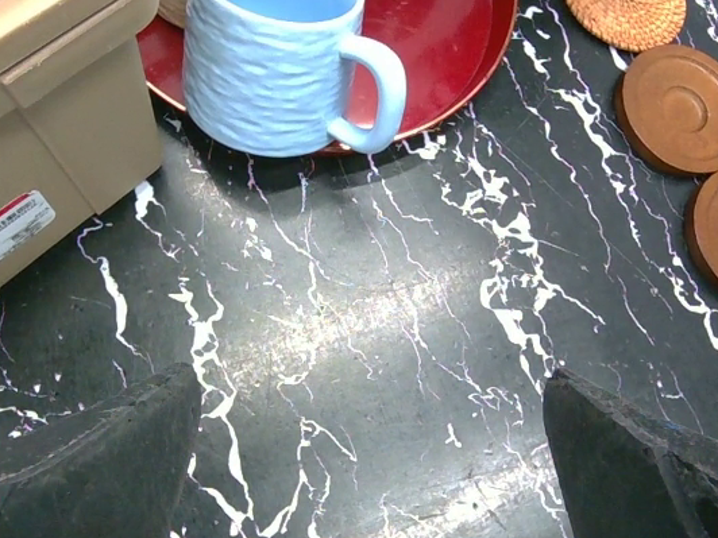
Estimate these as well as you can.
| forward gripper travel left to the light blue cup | 201 mm |
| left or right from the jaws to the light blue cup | left |
